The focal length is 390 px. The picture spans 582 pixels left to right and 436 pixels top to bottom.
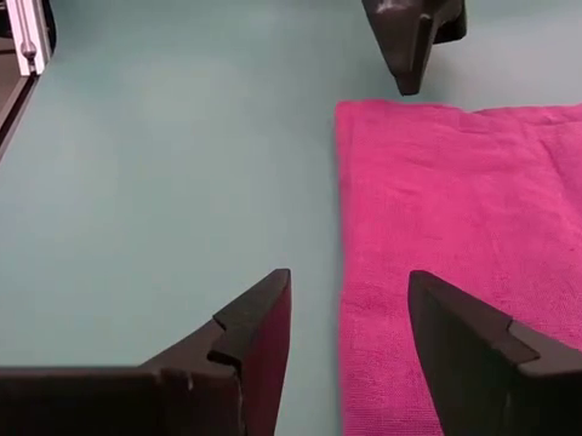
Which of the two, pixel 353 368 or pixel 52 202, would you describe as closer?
pixel 353 368

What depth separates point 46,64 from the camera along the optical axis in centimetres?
30.7

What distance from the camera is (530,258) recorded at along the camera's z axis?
18.2 centimetres

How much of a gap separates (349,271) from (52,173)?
174mm

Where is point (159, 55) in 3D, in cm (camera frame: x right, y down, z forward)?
(-10.5, -13.1, 32.1)

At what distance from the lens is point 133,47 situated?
32.8 centimetres

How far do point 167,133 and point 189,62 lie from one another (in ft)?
0.30

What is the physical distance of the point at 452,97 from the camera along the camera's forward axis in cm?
29.5

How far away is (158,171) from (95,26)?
0.692 feet

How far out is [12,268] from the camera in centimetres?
18.1

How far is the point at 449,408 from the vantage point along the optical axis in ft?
0.27

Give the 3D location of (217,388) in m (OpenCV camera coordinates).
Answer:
(-0.010, 0.022, 0.052)

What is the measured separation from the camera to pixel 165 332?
0.16 m

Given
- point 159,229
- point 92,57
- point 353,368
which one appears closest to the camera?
point 353,368

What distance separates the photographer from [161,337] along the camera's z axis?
0.16 meters

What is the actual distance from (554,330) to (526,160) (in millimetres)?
119

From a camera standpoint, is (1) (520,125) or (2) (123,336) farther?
(1) (520,125)
